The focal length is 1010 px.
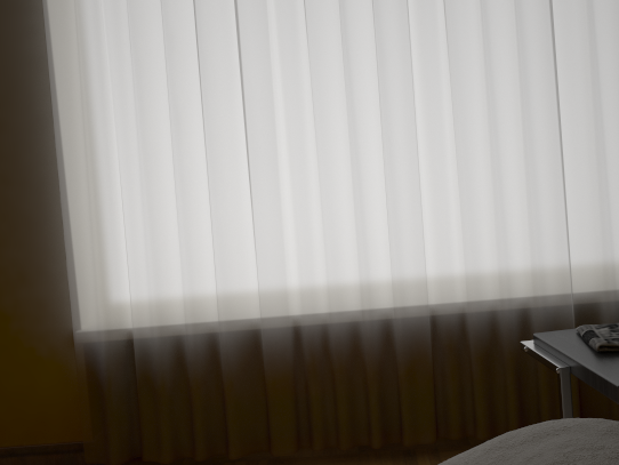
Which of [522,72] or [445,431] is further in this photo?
[445,431]

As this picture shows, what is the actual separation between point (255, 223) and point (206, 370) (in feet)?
1.69

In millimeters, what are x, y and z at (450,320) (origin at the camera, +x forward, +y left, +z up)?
(3281, -453, -281)

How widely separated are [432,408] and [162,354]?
2.91ft

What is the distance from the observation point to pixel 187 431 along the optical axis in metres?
3.36

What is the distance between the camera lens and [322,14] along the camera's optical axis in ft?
10.4

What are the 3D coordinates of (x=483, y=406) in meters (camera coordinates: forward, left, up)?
(3.29, -0.56, -0.56)

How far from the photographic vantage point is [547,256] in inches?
128

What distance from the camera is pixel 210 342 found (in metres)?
3.32

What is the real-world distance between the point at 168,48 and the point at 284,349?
1033 millimetres

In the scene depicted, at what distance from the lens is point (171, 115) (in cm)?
318

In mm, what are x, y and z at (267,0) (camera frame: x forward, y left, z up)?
(3182, 133, 740)

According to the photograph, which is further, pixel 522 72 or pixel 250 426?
pixel 250 426

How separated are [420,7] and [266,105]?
58 centimetres

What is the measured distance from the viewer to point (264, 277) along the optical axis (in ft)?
10.7

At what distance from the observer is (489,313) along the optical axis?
3289mm

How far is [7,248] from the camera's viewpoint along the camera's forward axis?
11.0ft

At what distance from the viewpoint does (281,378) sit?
329 centimetres

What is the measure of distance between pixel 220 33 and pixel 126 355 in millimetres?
1102

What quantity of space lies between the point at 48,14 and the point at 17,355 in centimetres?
115
